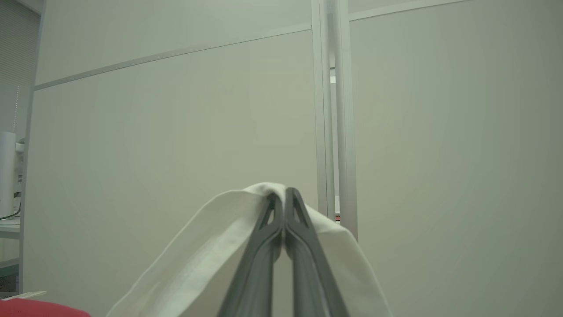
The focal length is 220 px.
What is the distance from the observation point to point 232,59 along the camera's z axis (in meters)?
0.52

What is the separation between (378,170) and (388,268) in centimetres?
19.5

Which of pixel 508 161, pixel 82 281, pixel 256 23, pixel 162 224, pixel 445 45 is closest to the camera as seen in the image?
pixel 508 161

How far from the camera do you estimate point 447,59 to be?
415mm

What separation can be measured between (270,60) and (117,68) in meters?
0.47

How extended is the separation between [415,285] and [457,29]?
50.3cm

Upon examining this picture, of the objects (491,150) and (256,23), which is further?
(256,23)

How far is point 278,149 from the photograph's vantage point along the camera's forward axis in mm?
486

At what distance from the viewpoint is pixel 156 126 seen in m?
0.58

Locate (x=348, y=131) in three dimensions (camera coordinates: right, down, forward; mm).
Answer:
(144, -95, 461)

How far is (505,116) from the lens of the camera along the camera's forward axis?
382mm

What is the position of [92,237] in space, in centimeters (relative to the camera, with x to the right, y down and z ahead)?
(-58.5, 19.2, 65.9)

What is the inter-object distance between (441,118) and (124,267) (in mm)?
895

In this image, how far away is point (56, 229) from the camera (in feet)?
2.14

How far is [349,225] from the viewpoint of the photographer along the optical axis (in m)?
0.45

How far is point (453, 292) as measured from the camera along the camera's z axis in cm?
37.6

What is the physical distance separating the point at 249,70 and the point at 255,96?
0.07 m

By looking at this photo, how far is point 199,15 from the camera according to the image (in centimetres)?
54.1

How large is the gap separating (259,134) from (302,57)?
19.3 centimetres

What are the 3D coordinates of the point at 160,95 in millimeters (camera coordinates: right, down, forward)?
(-323, -218, 580)

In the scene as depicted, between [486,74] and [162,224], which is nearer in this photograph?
[486,74]

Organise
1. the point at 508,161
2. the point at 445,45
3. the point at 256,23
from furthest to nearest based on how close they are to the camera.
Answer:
the point at 256,23, the point at 445,45, the point at 508,161

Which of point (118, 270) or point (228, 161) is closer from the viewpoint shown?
point (228, 161)
